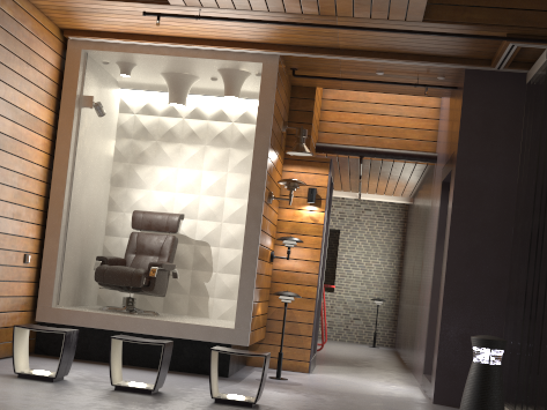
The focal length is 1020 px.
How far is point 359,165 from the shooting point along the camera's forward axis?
1314cm

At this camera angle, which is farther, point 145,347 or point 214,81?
point 214,81

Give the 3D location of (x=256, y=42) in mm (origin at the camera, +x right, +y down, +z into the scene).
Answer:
(-161, -1473, 9305)

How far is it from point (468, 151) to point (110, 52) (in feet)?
11.3

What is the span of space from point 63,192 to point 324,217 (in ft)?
9.69

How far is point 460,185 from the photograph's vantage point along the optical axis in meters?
9.37

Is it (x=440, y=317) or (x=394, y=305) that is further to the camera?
(x=394, y=305)

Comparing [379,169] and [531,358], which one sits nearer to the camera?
[531,358]

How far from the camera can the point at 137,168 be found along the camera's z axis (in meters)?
11.2

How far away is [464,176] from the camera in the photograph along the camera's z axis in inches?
369

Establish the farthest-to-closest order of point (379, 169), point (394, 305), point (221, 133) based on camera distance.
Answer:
point (394, 305) → point (379, 169) → point (221, 133)

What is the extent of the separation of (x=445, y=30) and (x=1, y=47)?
139 inches

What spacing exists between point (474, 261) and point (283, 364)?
2627 millimetres

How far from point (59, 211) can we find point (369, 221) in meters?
10.0

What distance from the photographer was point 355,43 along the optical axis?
8.99 meters

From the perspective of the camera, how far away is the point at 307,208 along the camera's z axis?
11.0m

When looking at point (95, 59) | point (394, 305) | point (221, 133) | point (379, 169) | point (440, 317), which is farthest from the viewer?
point (394, 305)

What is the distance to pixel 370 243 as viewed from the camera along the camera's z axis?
1876 centimetres

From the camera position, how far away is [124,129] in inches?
442

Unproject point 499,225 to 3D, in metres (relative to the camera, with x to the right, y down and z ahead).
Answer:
(2.01, 0.19, 9.31)

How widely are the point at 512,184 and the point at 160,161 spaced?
3.85 meters

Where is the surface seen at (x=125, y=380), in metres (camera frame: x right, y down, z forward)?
(-1.20, 1.43, 8.23)

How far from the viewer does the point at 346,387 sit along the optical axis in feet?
32.3
